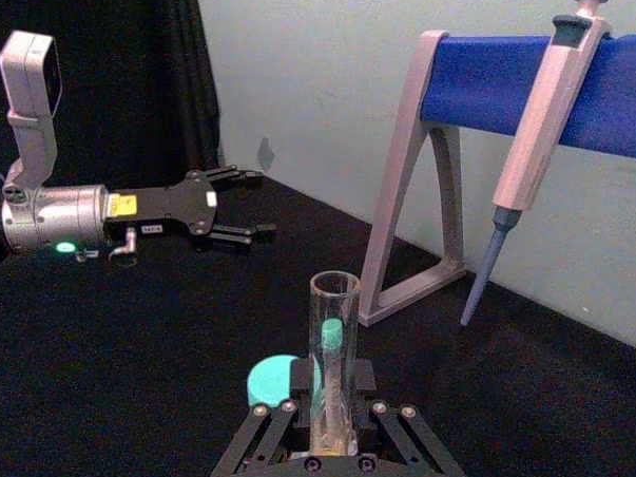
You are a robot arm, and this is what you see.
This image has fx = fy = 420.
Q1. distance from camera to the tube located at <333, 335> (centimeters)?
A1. It's about 13.4 centimeters away.

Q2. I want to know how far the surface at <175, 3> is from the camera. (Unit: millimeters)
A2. 861 millimeters.

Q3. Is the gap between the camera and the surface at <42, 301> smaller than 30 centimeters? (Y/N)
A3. N.

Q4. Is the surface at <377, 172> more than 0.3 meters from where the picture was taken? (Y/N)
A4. Y.

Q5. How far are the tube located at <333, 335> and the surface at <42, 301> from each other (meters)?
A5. roughly 0.485 meters

